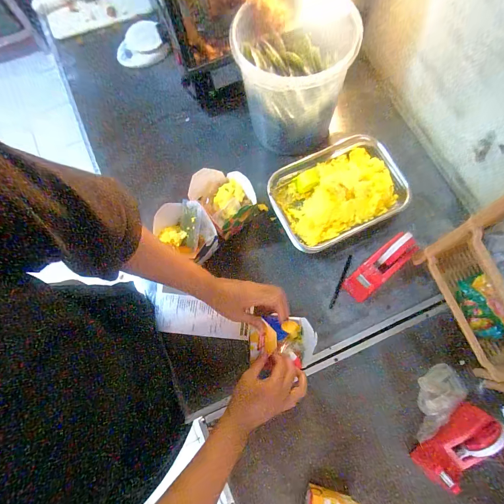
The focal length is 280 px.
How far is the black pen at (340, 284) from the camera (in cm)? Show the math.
Opposite edges: (352, 254), (330, 309)
Real size parallel to the image plane ≈ 13.4 cm
Size in pixels = √((352 − 330)² + (309 − 254)²) = 59 px
Distance = focal length × real size ÷ size in pixels = 280 × 13.4 ÷ 59 = 63.6 cm
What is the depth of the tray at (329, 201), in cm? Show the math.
Opposite edges: (279, 221), (394, 163)
Real size parallel to the image plane ≈ 30.4 cm
Size in pixels = √((394 − 279)² + (221 − 163)²) = 129 px
Distance = focal length × real size ÷ size in pixels = 280 × 30.4 ÷ 129 = 66.0 cm
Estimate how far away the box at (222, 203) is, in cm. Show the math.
Opposite edges: (193, 174), (241, 229)
Real size parallel to the image plane ≈ 16.9 cm
Size in pixels = √((241 − 193)² + (229 − 174)²) = 73 px
Distance = focal length × real size ÷ size in pixels = 280 × 16.9 ÷ 73 = 64.8 cm
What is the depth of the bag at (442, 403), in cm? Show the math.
Opposite edges: (466, 388), (416, 439)
Real size parallel to the image plane ≈ 14.4 cm
Size in pixels = √((466 − 416)² + (439 − 388)²) = 71 px
Distance = focal length × real size ÷ size in pixels = 280 × 14.4 ÷ 71 = 56.8 cm
